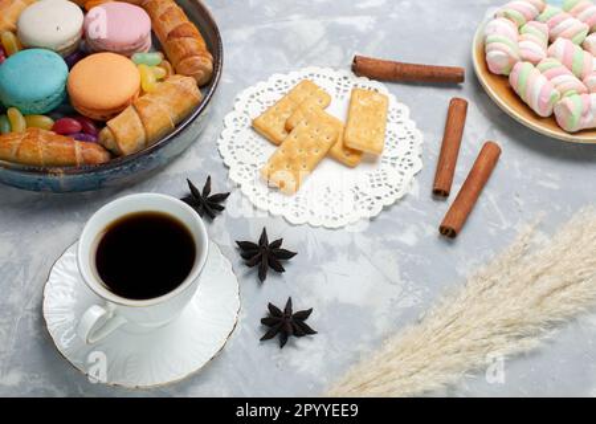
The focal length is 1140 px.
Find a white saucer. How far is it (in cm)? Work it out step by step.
Pixel: (152, 346)
Edge pixels: (48, 330), (235, 326)
Size in pixels = √((235 - 48)² + (330 - 326)²) = 187 px
Real size ≈ 12.3 cm
Distance from the camera = focal length · real size / size in pixels = 1140 · 12.3 / 187 = 75.0 cm
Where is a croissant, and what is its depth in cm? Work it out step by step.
Pixel: (151, 115)
Edge pixels: (106, 147), (195, 85)
Size in pixels = √((195 - 106)² + (147 - 85)²) = 108 px
Real size ≈ 7.9 cm
Distance from the camera = focal length · real size / size in pixels = 1140 · 7.9 / 108 = 83.4 cm
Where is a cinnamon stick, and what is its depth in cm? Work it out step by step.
Pixel: (405, 70)
Edge pixels: (352, 66), (464, 76)
Size in pixels = √((464 - 352)² + (76 - 66)²) = 112 px
Real size ≈ 9.0 cm
Distance from the camera = focal length · real size / size in pixels = 1140 · 9.0 / 112 = 91.6 cm
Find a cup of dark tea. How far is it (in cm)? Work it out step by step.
Pixel: (139, 264)
Edge pixels: (92, 343), (176, 199)
Size in pixels = √((176 - 92)² + (343 - 199)²) = 167 px
Real size ≈ 10.7 cm
Distance from the camera = focal length · real size / size in pixels = 1140 · 10.7 / 167 = 73.0 cm
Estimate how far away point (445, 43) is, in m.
0.956
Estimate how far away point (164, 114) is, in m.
0.837
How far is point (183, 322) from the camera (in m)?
0.763
